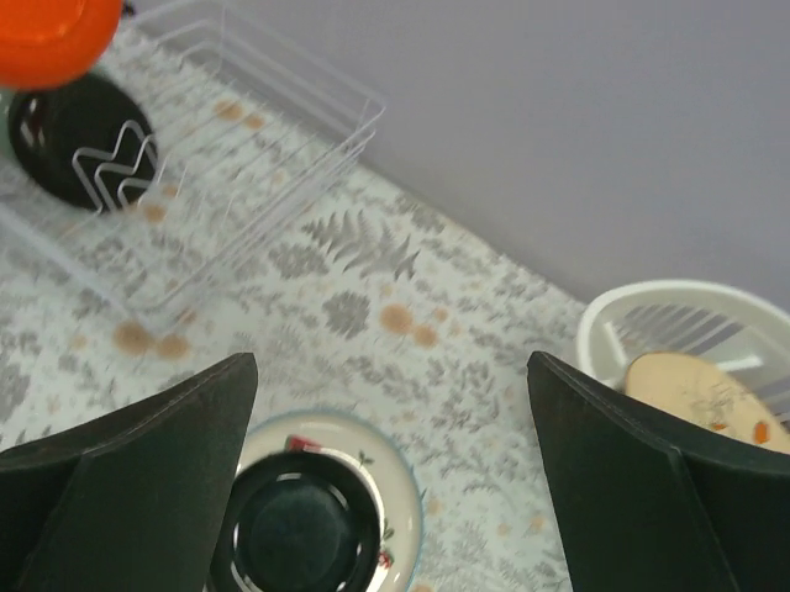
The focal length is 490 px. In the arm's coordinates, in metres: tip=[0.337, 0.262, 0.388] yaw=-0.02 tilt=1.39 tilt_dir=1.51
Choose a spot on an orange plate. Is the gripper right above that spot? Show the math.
Orange plate: at (53, 40)
Where the gripper would land: (315, 500)
Offset right in the image ≈ -0.215 m
Offset up in the image ≈ 0.257 m
Image right, in the arm's axes = (cos(yaw), sin(yaw)) = (cos(-0.02), sin(-0.02)) = (1.000, -0.020)
Image up, in the arm's axes = (-sin(yaw), cos(yaw)) = (0.020, 1.000)
Move = offset right × image right + offset up × image up = -0.215 × (1.000, -0.020) + 0.257 × (0.020, 1.000) = (-0.210, 0.261) m
Goal = tip + move = (0.337, 0.262) + (-0.210, 0.261) = (0.127, 0.523) m
Length of the move = √((-0.210)² + 0.261²) = 0.335 m
Lined up (within 0.02 m)? 0.335 ≥ 0.02, so no
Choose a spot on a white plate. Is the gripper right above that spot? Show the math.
White plate: at (341, 437)
Where the gripper would land: (315, 500)
Offset right in the image ≈ 0.022 m
Offset up in the image ≈ 0.062 m
Image right, in the arm's axes = (cos(yaw), sin(yaw)) = (cos(-0.02), sin(-0.02)) = (1.000, -0.020)
Image up, in the arm's axes = (-sin(yaw), cos(yaw)) = (0.020, 1.000)
Move = offset right × image right + offset up × image up = 0.022 × (1.000, -0.020) + 0.062 × (0.020, 1.000) = (0.023, 0.062) m
Goal = tip + move = (0.337, 0.262) + (0.023, 0.062) = (0.360, 0.324) m
Length of the move = √(0.023² + 0.062²) = 0.066 m
Lined up (within 0.02 m)? 0.066 ≥ 0.02, so no
